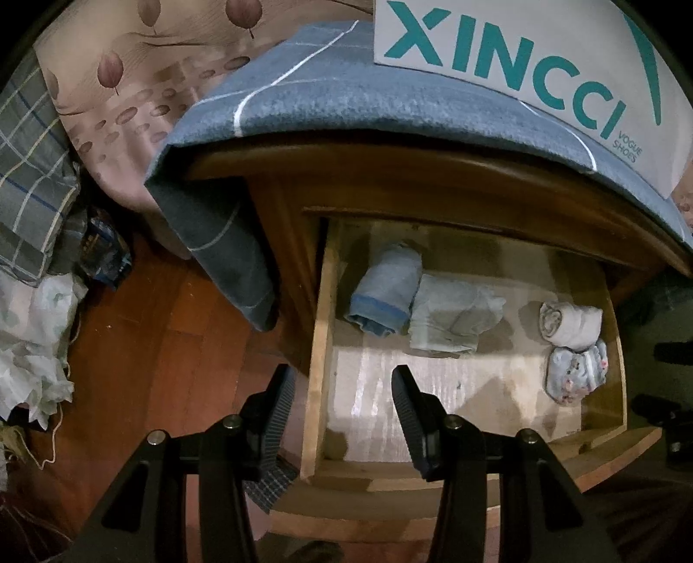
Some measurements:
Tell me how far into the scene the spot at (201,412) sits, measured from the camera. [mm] 464 mm
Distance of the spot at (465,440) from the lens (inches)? 2.5 in
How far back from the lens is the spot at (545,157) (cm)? 6.0 cm
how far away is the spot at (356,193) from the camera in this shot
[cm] 14.5 cm
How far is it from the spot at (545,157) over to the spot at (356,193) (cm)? 10.5 cm
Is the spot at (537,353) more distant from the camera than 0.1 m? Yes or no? Yes
